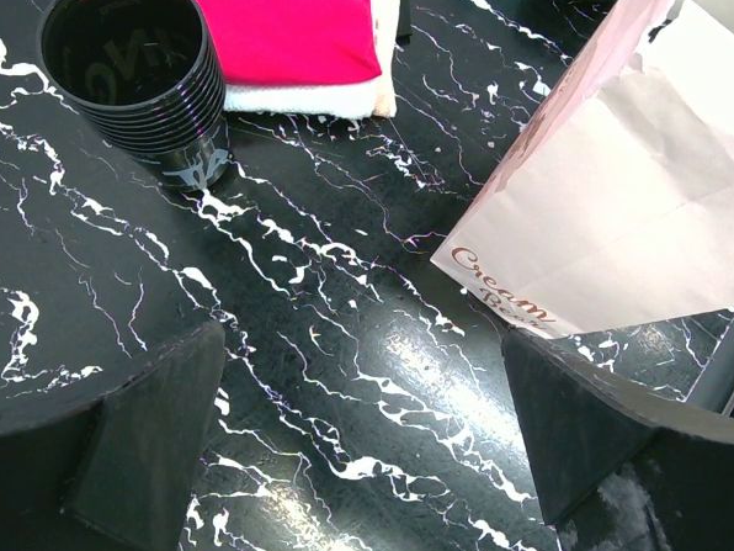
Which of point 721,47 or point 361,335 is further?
point 361,335

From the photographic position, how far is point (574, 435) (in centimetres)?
9.9

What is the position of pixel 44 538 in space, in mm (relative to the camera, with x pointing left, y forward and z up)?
(47, 69, -38)

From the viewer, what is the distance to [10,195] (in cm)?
37.4

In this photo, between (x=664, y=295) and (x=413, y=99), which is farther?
(x=413, y=99)

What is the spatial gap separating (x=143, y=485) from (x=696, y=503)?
0.096 m

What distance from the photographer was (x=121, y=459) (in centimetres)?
8.7

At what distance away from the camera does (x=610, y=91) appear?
0.531 ft

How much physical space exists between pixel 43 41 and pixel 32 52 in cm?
19.4

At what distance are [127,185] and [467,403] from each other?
0.319 m

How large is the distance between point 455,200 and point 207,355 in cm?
31.1

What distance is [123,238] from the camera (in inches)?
14.72

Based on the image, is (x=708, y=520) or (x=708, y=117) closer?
(x=708, y=520)

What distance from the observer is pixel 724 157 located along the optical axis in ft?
0.502

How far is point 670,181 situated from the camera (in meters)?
0.174

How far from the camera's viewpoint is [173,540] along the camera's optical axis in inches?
4.35

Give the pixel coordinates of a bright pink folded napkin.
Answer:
(291, 27)

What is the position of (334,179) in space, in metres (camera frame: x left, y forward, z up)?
(0.027, 0.402, 0.080)
